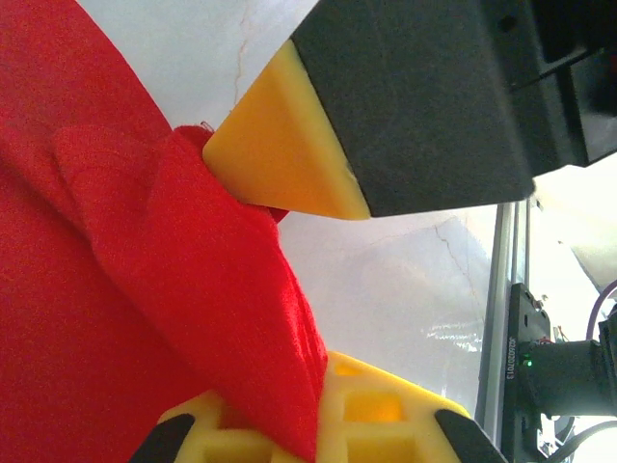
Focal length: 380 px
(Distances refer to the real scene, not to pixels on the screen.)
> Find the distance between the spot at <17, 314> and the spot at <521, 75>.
That's roughly 6.4 in.
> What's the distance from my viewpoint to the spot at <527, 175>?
I'd estimate 2.7 in.
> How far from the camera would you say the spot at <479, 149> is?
Looks like 2.6 in.
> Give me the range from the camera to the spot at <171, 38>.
Roughly 8.7 in from the viewpoint.
